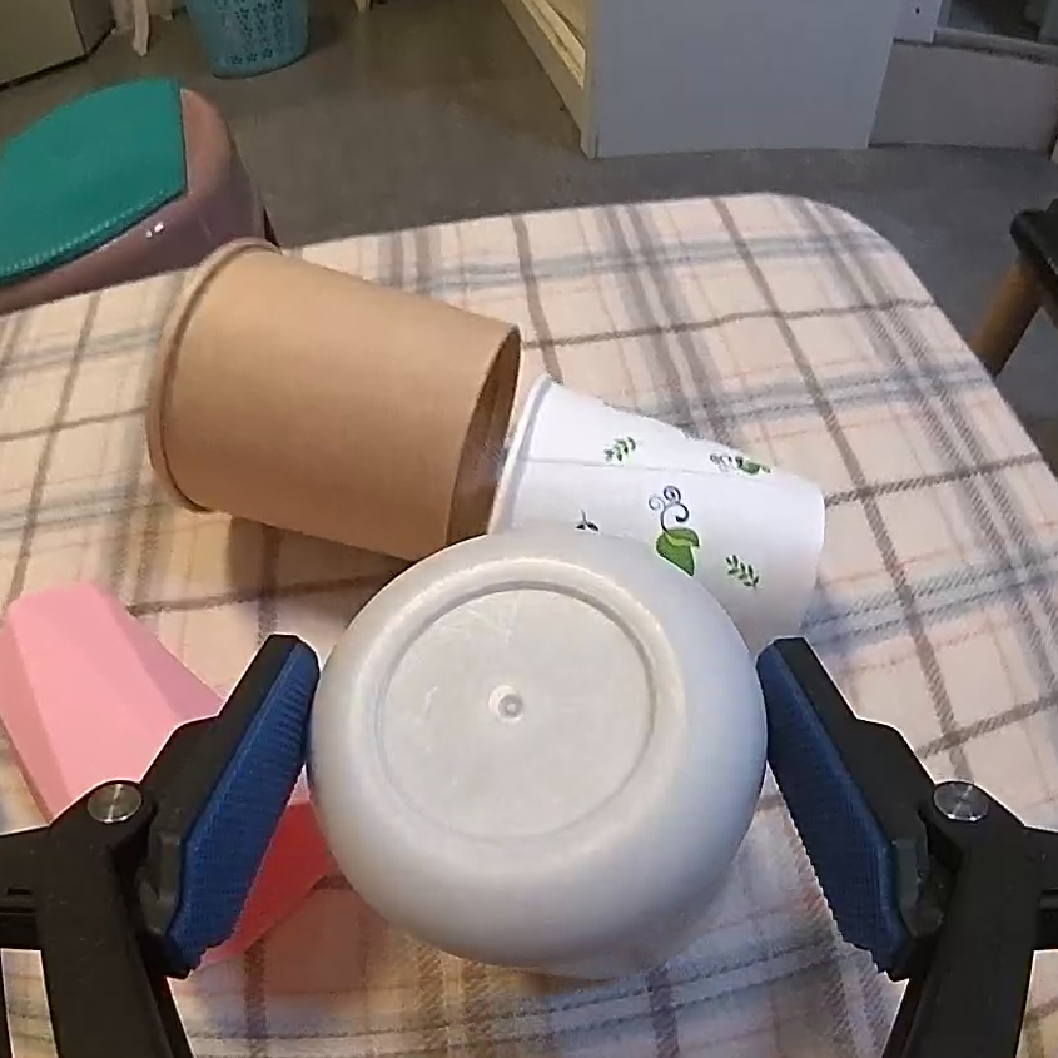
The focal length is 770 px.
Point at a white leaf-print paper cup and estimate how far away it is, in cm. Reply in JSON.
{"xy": [665, 515], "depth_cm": 18.3}
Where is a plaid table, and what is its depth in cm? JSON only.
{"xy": [915, 396], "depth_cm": 28.7}
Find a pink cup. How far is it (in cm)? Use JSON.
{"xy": [114, 721], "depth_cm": 15.0}
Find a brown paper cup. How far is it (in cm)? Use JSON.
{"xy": [327, 421], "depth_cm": 19.4}
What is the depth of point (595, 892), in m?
0.08
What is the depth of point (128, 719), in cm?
15.1
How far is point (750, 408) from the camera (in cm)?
28.3
